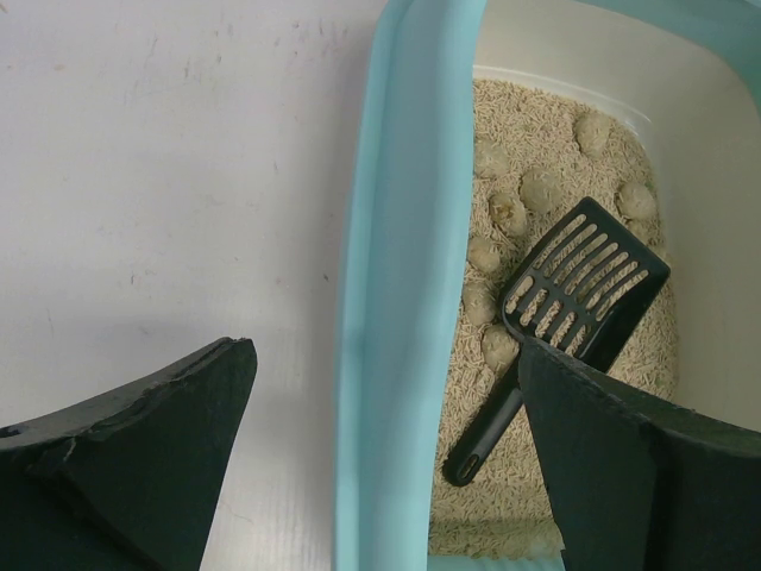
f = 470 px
Input: Figure out whether the scoop lies left or right of the hand. Reply in plain English.
Output: Right for the scoop.
Input: Figure out whether the teal litter box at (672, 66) lies left or right of the hand. Reply in plain English.
Output: Right for the teal litter box.
Input: Still short of the scoop after the jaws advance 7 cm straight ahead? (yes/no)
Output: Yes
Input: What's the along-axis gap between the gripper tips and the teal litter box? Round it. Reply in plain English.
Output: 32 cm along the approach axis.
